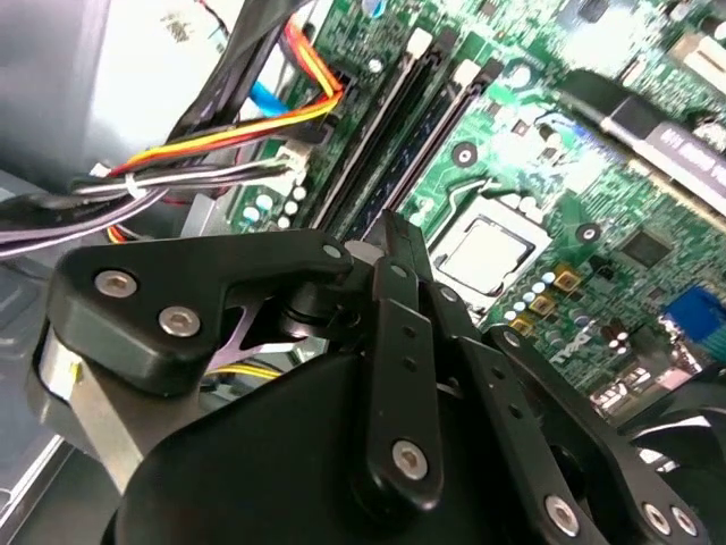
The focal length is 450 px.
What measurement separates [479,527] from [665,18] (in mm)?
195

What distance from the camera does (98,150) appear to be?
0.232 meters

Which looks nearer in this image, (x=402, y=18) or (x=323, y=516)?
(x=323, y=516)

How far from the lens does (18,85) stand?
216 millimetres

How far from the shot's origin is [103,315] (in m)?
0.066

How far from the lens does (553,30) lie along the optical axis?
0.569ft

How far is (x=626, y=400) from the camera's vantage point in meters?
0.269

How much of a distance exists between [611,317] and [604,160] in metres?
0.094

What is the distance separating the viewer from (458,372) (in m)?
0.097

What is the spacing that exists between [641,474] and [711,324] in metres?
0.173

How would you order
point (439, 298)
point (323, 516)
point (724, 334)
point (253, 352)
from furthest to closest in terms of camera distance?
point (724, 334)
point (439, 298)
point (253, 352)
point (323, 516)

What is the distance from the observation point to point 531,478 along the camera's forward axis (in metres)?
0.068

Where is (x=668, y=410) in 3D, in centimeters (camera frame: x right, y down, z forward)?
(14.4, 6.6, 20.8)

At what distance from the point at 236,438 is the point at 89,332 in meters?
0.028

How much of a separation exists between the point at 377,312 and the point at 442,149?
12.8 centimetres

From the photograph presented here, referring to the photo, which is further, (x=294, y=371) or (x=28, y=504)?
(x=28, y=504)

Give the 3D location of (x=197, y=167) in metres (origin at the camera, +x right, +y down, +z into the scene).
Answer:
(-0.059, -0.037, 0.162)

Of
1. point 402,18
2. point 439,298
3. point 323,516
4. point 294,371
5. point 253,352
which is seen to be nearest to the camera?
point 323,516

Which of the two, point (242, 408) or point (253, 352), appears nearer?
point (242, 408)

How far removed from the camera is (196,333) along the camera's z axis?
72 mm

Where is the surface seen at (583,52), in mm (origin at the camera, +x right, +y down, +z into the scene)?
(88, -86, 177)

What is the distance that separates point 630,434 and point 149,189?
243 mm

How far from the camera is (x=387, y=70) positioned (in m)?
0.184
